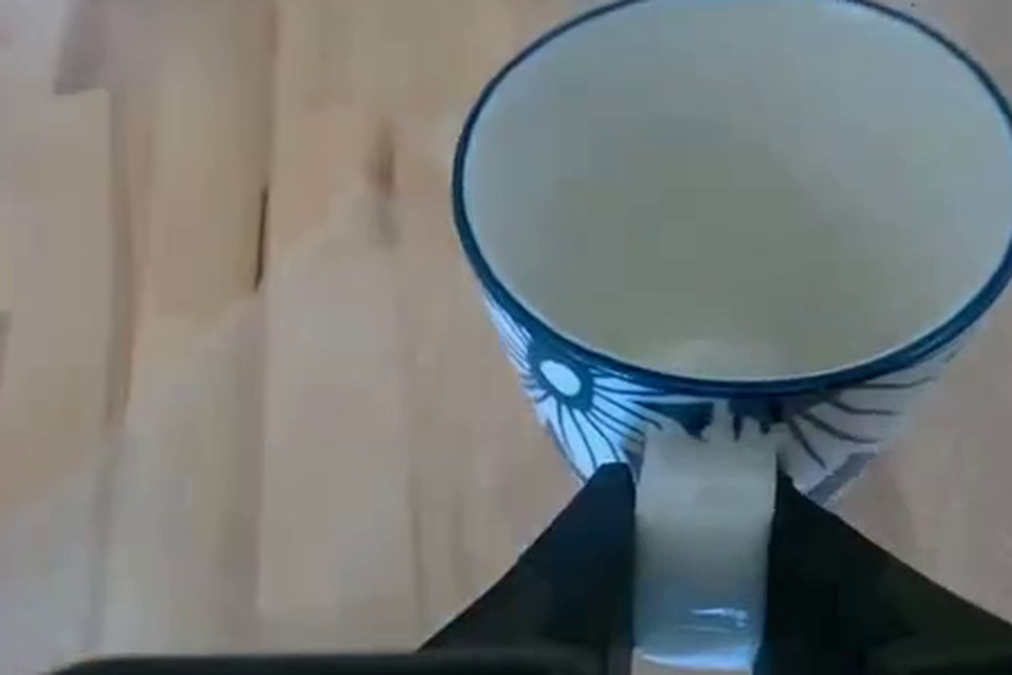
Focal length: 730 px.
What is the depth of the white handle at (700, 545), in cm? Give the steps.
Physical span ≈ 2.9 cm
Edge pixels: (689, 668), (711, 435)
Apparent span = √((711 − 689)² + (668 − 435)²) = 234 px
Depth = focal length × physical span ÷ apparent span = 730 × 2.9 ÷ 234 = 9.0 cm
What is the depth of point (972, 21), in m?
0.25
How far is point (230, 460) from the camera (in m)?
0.21
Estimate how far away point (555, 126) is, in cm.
12.2
